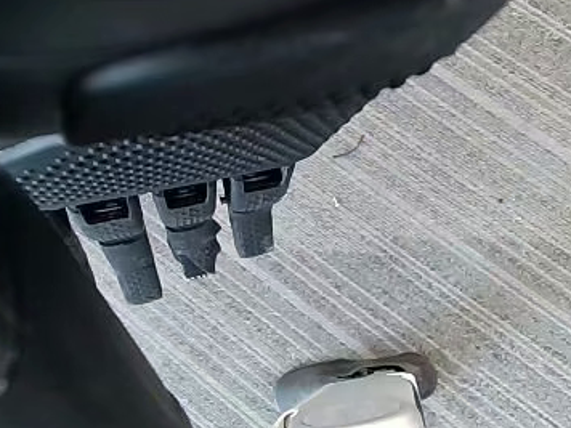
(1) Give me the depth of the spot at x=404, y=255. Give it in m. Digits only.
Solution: 0.60
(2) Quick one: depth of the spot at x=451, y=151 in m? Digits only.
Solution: 0.62
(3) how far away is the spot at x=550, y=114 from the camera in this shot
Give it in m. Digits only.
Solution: 0.62
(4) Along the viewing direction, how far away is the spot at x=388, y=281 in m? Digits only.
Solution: 0.60
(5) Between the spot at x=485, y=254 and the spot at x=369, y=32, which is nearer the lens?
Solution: spot at x=369, y=32
